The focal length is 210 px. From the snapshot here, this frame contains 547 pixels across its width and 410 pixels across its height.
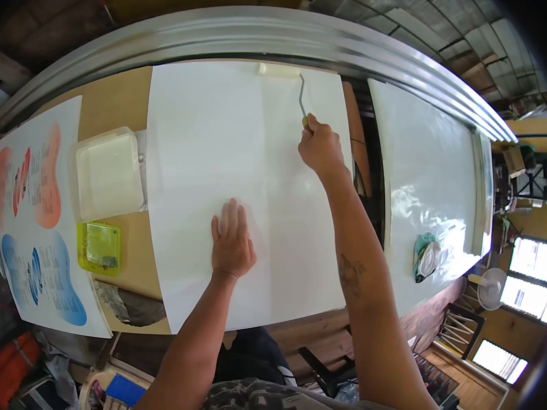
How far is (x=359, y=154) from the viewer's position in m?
0.578

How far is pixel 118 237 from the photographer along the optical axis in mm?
386

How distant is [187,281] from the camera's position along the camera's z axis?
17.15 inches

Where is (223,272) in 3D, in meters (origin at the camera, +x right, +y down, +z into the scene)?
(-0.106, 0.144, 0.421)

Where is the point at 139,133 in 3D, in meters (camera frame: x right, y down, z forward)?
(-0.302, -0.169, 0.389)

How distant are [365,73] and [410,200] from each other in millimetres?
436

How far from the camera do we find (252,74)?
43.6 cm

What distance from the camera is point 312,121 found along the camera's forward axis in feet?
1.278

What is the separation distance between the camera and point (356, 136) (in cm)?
56.5

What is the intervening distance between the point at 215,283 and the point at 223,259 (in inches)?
2.14

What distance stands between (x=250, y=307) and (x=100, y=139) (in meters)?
0.553

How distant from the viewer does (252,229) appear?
485mm

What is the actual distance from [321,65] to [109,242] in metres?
0.739

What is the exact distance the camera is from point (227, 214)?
0.448 m

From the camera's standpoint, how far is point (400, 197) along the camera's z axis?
1.819ft

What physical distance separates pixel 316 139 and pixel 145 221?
1.303ft

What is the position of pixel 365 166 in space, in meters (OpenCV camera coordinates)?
(0.284, -0.120, 0.592)

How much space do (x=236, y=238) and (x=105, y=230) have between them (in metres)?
0.329
